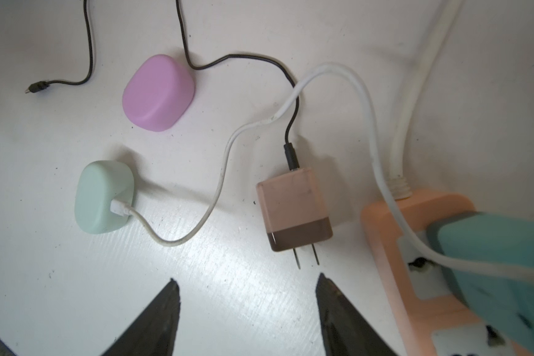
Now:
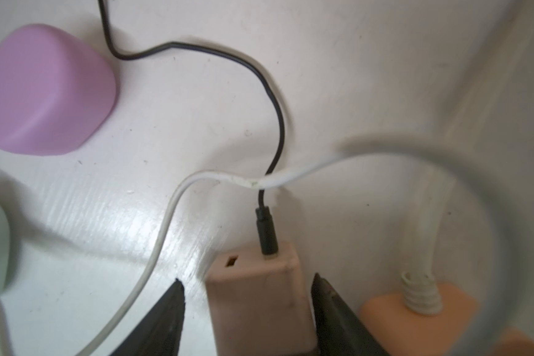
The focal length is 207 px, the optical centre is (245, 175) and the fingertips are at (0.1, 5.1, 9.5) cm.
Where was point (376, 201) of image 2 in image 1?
[364, 136]
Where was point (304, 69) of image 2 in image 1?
[309, 60]
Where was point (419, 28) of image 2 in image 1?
[382, 22]
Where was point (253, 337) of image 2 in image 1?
[287, 213]
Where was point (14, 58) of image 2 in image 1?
[147, 74]
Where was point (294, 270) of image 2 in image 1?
[309, 171]
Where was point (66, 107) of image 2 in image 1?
[172, 98]
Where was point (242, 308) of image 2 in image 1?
[280, 197]
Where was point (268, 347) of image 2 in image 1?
[297, 218]
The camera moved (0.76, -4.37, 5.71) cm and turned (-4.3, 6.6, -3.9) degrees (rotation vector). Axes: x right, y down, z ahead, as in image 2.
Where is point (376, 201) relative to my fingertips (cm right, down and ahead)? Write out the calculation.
In image 1: (364, 136)
Lens distortion: small
With the camera's turn undone = (364, 136) rotated by (4.3, -6.6, 3.9) degrees = (338, 130)
Parallax in y = 130 - 201 = -71 px
Pixels from centre = 130 - 175 = -45 px
Depth = (focal length · move down - pixels from centre · move ahead) / parallax = (207 · (-4.37) - (-45) · 5.71) / (-71) = (-904.59 - (-256.95)) / (-71) = -647.64 / (-71) = 9.1 cm
Right of the camera = (x - centre x) · depth / focal length = (376 - 245) · 9.1 / 207 = 5.8 cm
Down from the camera = (y - centre y) · depth / focal length = (201 - 175) · 9.1 / 207 = 1.1 cm
From the fingertips = (right, down, depth) - fingertips = (5.8, 1.1, 9.1) - (0.1, 5.1, 9.5) = (5.7, -4.0, -0.4) cm
Between the fingers? no
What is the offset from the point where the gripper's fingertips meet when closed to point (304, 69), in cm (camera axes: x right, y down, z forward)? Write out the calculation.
In image 1: (309, 60)
Lens distortion: small, but non-square pixels can throw off triangulation
Depth ≈ 10.0 cm
Right of the camera ≈ 2.8 cm
Down from the camera ≈ -4.8 cm
From the fingertips = (right, down, depth) - fingertips = (2.8, -4.8, 10.0) - (0.1, 5.1, 9.5) = (2.7, -9.9, 0.5) cm
Between the fingers? no
